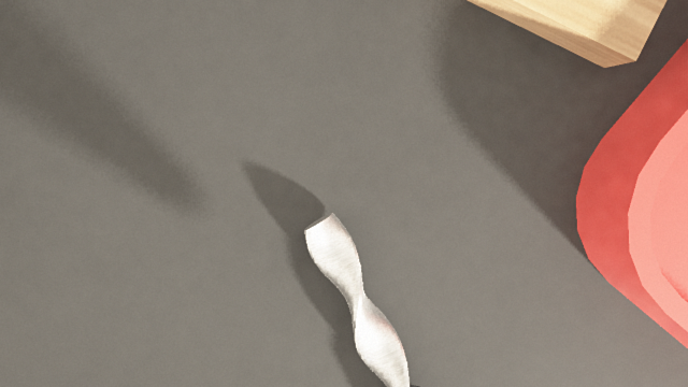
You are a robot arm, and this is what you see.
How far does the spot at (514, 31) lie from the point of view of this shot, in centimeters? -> 15.4
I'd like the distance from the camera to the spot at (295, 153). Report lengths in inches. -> 6.1
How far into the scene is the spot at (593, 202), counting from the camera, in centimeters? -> 15.0
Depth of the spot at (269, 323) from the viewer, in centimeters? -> 16.2
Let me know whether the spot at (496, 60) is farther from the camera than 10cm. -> yep
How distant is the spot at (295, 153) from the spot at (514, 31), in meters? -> 0.070
